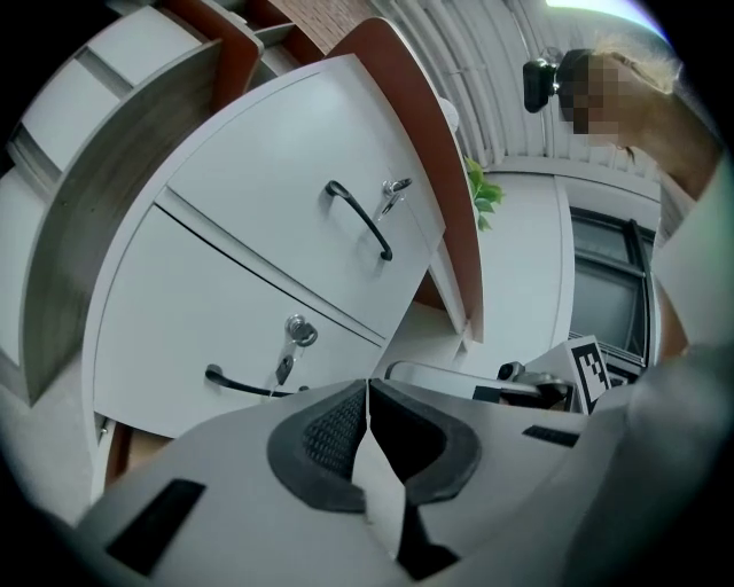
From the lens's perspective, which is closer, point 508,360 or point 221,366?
point 221,366

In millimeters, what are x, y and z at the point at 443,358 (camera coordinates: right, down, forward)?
(316, 261, 654)

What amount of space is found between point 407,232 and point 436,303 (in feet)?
1.795

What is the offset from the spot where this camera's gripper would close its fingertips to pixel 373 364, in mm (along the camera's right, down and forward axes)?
(3, 56, 153)

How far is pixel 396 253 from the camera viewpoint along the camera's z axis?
0.761 feet

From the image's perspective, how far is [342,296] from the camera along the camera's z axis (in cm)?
18.8

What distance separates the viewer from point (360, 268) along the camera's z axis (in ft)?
0.642

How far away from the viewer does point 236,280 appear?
0.115 m

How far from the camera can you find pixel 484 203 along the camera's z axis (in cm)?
35.2

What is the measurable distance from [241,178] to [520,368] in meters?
0.273

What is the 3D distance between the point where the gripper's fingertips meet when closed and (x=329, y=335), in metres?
0.095

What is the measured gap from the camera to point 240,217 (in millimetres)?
104

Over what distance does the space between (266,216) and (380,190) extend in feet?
0.432

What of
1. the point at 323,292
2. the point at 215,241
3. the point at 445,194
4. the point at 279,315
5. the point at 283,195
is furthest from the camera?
the point at 445,194

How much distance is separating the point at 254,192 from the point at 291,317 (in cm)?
11.0

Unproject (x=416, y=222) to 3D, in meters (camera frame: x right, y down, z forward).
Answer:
(0.078, -0.111, 0.250)

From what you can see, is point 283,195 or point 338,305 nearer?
point 283,195

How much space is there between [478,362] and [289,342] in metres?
1.114

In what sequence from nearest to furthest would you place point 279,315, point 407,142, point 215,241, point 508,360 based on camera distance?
1. point 215,241
2. point 279,315
3. point 407,142
4. point 508,360

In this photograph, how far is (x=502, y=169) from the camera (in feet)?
4.539

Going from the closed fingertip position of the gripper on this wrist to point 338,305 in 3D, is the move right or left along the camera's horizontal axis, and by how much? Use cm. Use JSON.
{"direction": "left", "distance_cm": 3.8}

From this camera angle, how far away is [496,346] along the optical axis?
0.886 m

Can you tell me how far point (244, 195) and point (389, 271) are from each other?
0.594ft

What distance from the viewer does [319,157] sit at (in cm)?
12.9

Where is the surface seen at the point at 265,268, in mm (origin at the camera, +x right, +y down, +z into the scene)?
(-81, -21, 128)

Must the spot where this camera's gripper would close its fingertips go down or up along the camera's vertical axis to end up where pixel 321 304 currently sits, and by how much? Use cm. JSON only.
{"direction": "up", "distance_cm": 4.4}

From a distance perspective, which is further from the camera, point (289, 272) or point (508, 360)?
point (508, 360)
